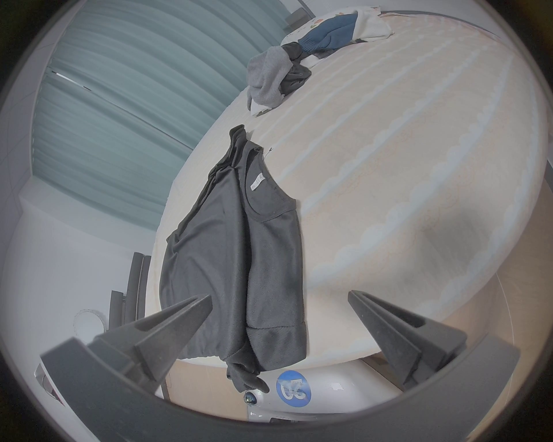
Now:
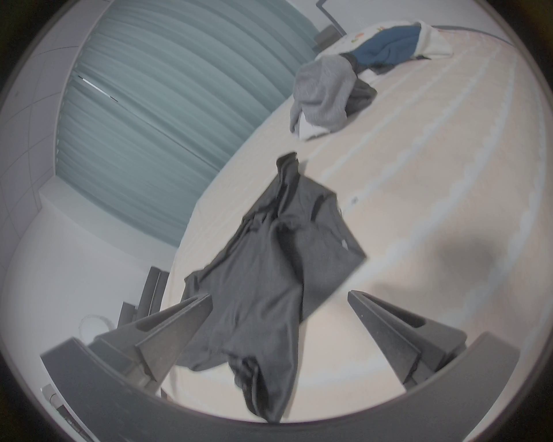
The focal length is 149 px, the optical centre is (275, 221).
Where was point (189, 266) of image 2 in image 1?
[171, 231]
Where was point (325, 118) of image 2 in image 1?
[265, 98]
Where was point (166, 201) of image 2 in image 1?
[143, 185]
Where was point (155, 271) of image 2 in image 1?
[139, 256]
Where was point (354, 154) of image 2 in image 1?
[279, 122]
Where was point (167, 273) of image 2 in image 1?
[149, 256]
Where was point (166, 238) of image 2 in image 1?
[146, 224]
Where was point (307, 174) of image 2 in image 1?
[251, 140]
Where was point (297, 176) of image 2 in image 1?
[244, 141]
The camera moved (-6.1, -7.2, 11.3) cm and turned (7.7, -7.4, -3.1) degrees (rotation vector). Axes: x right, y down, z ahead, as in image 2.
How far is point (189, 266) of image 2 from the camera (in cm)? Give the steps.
Match in image 1: (171, 231)
Lens distortion: too large to triangulate
Estimated depth ≈ 52.1 cm
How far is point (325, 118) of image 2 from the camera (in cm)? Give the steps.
Match in image 1: (265, 98)
Lens distortion: too large to triangulate
Estimated depth ≈ 23.1 cm
